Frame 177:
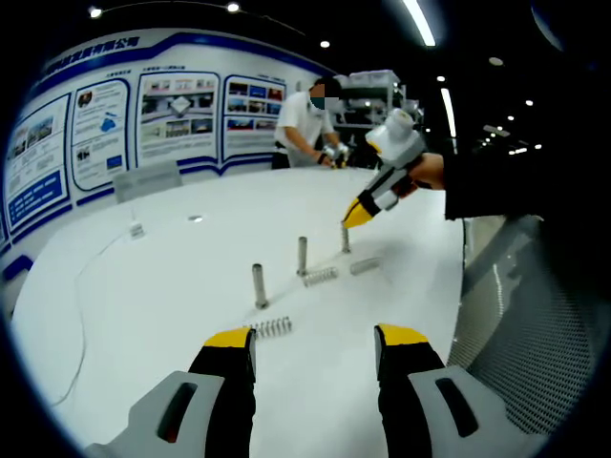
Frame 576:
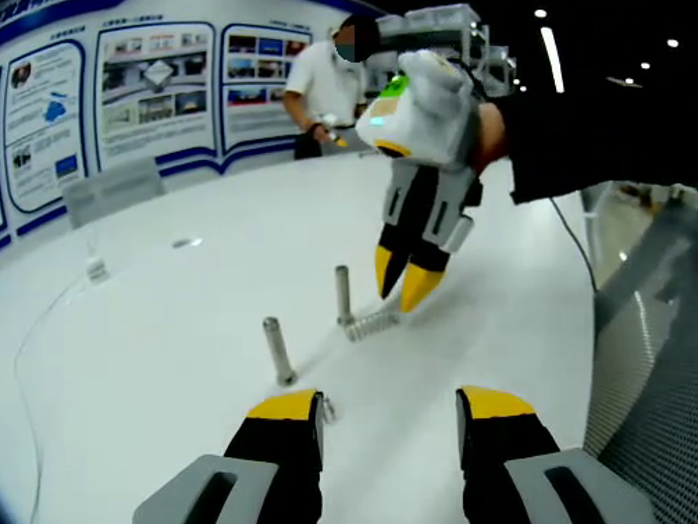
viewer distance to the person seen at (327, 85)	133.9 centimeters
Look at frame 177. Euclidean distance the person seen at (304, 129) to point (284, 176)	50.1 centimeters
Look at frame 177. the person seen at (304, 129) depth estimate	134.0 centimeters
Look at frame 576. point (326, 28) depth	222.7 centimeters
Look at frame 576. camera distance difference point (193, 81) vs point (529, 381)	144.5 centimeters
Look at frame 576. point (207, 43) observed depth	156.0 centimeters
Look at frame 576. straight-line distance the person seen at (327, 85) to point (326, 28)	163.6 centimeters
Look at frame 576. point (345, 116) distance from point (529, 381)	155.7 centimeters
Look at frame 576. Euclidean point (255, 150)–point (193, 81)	81.8 centimeters
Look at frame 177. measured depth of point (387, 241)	40.7 centimeters
